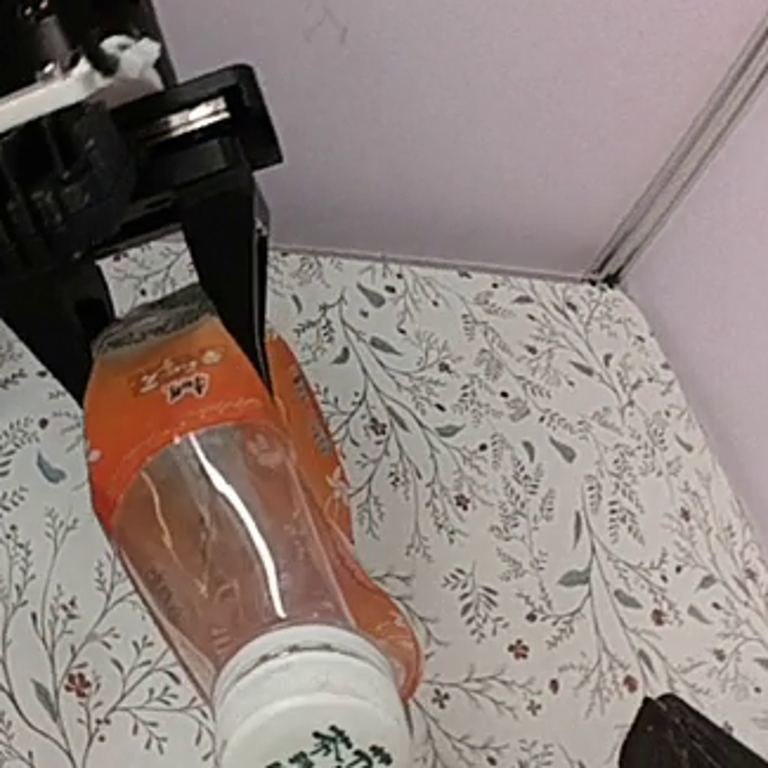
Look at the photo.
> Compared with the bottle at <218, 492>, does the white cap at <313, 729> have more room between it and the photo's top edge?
yes
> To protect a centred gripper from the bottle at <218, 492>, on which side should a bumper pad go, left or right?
left
